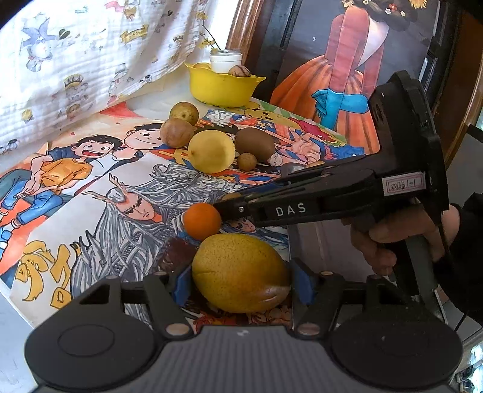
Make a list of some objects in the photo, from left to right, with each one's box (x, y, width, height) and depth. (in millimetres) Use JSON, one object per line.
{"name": "illustrated poster", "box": [0, 104, 363, 226], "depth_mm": 180}
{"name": "painting of woman", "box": [70, 163, 172, 160], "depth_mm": 172}
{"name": "brown round fruit", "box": [160, 118, 36, 30], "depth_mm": 286}
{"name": "brown round fruit", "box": [169, 102, 30, 24], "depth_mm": 337}
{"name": "yellow plastic basket", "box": [185, 63, 81, 45], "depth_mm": 478}
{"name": "yellow round fruit", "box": [188, 130, 47, 44], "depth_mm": 253}
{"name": "yellow round fruit", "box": [192, 234, 98, 79], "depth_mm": 121}
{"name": "yellow round fruit", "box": [193, 63, 18, 7], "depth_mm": 487}
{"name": "white jar", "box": [210, 49, 32, 24], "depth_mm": 454}
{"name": "brown round fruit", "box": [228, 65, 23, 12], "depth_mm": 445}
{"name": "brown round fruit", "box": [235, 127, 40, 36], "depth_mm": 318}
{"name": "brown round fruit", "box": [237, 153, 20, 19], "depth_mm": 300}
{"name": "painting of woman", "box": [270, 0, 157, 154], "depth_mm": 771}

